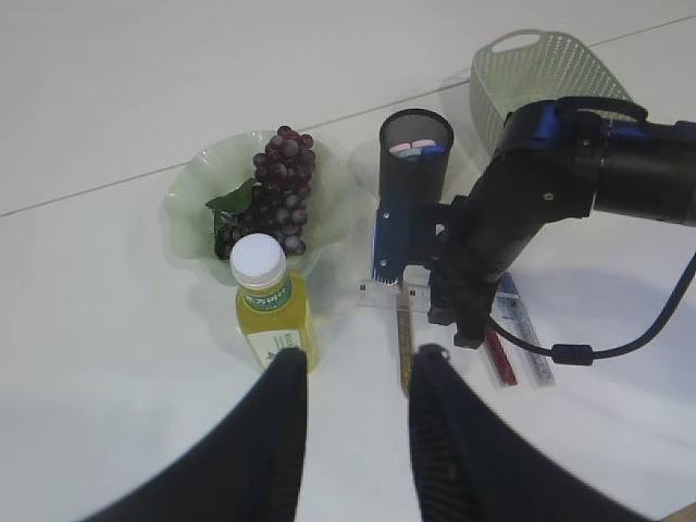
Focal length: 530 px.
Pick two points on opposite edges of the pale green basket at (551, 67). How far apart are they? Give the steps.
Actual size ≈ 16.3 cm
Opposite edges: (470, 105), (595, 56)
Size in the image = √((595 - 470)² + (105 - 56)²) = 134 px
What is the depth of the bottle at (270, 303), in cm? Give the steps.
Actual size ≈ 5.9 cm
Opposite edges: (236, 310), (305, 297)
Size in the image = √((305 - 236)² + (310 - 297)²) = 70 px
Depth = focal length × actual size / size in the image = 530 × 5.9 / 70 = 44.7 cm
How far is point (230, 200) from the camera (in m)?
0.615
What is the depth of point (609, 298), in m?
0.594
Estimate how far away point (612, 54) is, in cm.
80.3
